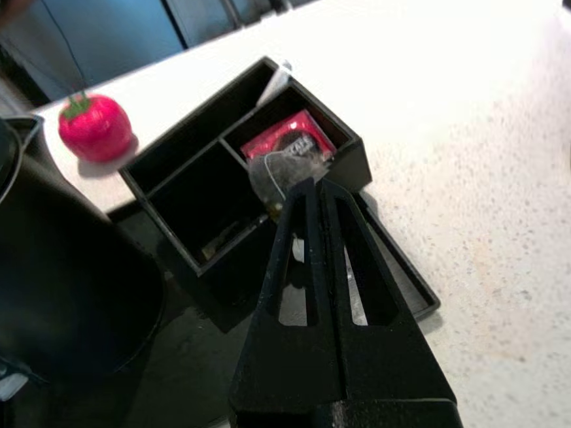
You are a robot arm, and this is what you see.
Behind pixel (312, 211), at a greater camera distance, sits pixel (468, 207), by 9.6 inches.
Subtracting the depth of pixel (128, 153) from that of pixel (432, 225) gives -5.0 inches.
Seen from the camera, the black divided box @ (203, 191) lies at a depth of 14.8 inches.
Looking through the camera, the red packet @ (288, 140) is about 14.5 inches away.
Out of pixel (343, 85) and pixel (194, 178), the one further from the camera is pixel (343, 85).
